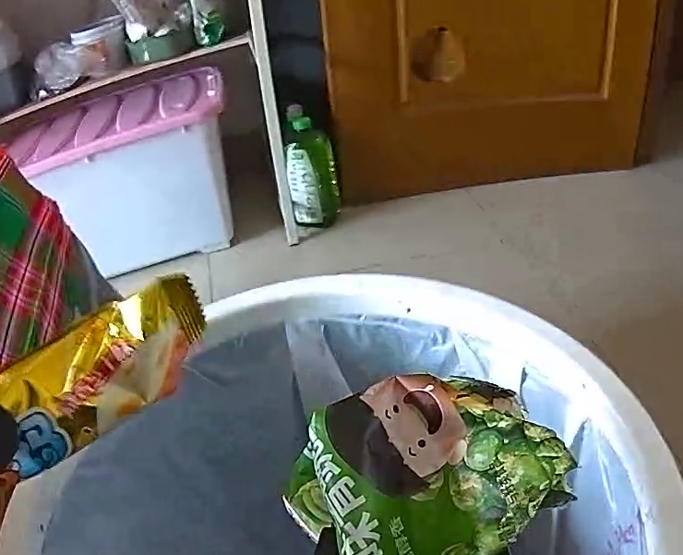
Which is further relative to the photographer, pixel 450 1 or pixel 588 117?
pixel 588 117

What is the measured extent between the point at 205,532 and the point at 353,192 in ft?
3.403

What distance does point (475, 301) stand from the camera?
0.795 ft

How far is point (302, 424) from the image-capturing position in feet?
0.926

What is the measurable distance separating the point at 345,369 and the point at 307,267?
84.2cm

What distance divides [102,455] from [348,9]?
3.306 ft

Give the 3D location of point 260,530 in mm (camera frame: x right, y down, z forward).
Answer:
(-46, 134, 283)

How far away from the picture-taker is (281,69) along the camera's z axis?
116.7 centimetres

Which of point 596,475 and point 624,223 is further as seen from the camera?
point 624,223

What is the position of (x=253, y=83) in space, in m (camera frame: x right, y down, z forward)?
(-0.217, -0.475, 1.313)

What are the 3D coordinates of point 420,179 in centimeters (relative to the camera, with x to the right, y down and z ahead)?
(17.0, -22.2, 125.5)

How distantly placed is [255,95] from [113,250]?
50.9 cm

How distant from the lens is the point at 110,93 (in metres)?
1.201

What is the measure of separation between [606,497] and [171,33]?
120.5cm

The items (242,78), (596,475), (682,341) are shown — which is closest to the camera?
(596,475)

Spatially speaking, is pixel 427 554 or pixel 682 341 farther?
pixel 682 341

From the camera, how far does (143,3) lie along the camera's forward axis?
104.4 cm

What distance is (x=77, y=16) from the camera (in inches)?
46.05

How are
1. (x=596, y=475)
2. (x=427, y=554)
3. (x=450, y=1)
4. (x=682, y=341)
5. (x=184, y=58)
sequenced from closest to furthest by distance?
(x=427, y=554) → (x=596, y=475) → (x=682, y=341) → (x=450, y=1) → (x=184, y=58)

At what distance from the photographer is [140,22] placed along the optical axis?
107.6 cm

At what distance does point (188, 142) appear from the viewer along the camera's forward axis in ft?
3.311

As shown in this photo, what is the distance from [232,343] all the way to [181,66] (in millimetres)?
1133

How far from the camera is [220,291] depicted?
42.33 inches
